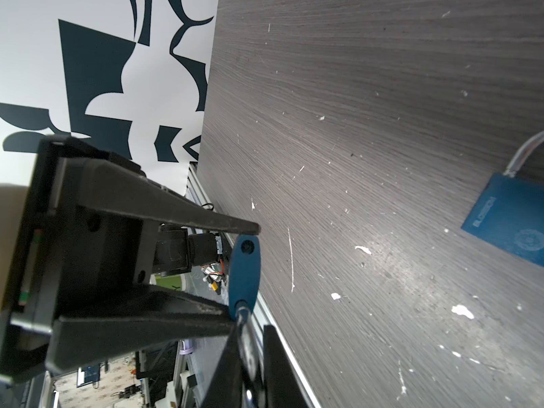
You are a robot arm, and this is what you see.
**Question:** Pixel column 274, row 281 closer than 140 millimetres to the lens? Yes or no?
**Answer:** no

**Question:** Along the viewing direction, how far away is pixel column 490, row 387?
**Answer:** That's 150 millimetres.

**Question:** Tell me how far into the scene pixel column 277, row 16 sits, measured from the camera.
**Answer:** Looks like 315 millimetres.

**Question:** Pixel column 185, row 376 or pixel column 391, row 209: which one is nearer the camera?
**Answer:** Should be pixel column 391, row 209.

